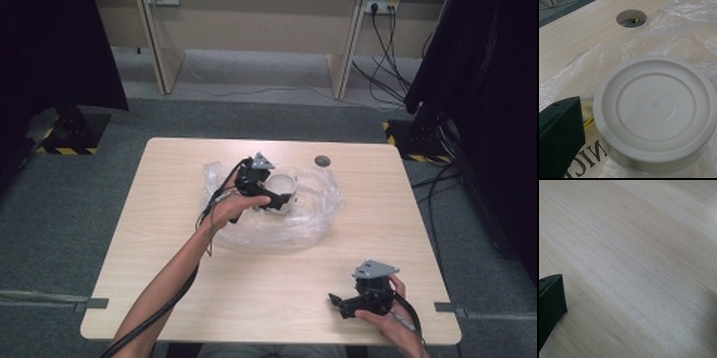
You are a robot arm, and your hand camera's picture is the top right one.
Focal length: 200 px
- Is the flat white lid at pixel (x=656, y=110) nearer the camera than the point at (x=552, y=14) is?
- yes
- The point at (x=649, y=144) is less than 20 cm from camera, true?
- yes
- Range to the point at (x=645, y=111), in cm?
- 12.8 cm
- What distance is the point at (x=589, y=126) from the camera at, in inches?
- 7.6 in
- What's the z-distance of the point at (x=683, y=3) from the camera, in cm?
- 16.9 cm
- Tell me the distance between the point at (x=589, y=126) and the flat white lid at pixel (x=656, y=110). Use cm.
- 8.7 cm
